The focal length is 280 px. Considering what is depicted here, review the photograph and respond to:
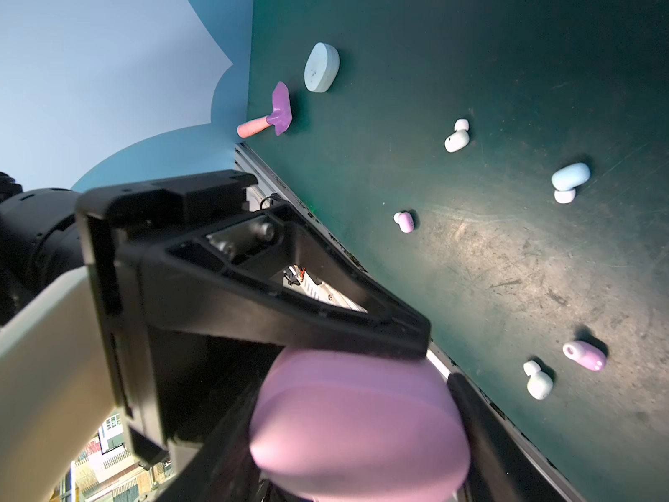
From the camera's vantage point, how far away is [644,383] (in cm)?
18.6

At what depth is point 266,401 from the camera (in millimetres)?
76

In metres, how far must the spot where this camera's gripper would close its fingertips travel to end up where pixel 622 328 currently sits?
0.21

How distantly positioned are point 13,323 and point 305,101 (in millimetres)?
422

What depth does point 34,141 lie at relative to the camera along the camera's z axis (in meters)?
0.50

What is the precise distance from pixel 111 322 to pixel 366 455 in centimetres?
8.5

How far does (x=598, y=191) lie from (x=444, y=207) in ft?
0.38

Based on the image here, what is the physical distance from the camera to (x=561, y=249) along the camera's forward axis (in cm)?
20.7

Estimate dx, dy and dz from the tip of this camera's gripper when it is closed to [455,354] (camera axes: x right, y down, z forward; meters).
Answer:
(0.121, 0.056, 0.204)

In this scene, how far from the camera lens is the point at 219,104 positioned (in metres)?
0.58

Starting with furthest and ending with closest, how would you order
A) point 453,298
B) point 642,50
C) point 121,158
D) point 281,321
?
point 121,158, point 453,298, point 642,50, point 281,321

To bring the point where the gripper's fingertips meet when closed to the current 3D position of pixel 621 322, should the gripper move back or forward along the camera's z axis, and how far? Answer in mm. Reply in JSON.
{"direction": "forward", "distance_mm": 92}

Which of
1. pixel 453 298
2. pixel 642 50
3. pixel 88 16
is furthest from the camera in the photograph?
pixel 88 16

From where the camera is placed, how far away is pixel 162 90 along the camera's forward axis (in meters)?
0.53

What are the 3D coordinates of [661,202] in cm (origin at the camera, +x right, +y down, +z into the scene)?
(20.0, -2.7, 16.2)

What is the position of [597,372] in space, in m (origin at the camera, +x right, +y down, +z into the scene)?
(0.196, 0.084, 0.206)

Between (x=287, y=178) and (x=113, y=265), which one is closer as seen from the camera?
(x=113, y=265)

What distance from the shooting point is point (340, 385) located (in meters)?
0.07

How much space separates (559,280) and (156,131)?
0.68 metres

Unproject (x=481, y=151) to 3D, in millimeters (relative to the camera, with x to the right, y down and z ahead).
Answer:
(129, -82, 238)

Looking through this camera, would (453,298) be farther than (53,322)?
Yes

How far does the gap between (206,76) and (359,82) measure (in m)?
0.38

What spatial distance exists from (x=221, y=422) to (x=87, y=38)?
63.1cm

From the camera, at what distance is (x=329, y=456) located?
0.241ft

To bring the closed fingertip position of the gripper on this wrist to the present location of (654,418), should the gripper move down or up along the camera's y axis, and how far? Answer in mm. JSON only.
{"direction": "down", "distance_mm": 59}

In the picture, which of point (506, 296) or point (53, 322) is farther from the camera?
point (506, 296)

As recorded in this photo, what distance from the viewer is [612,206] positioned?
179mm
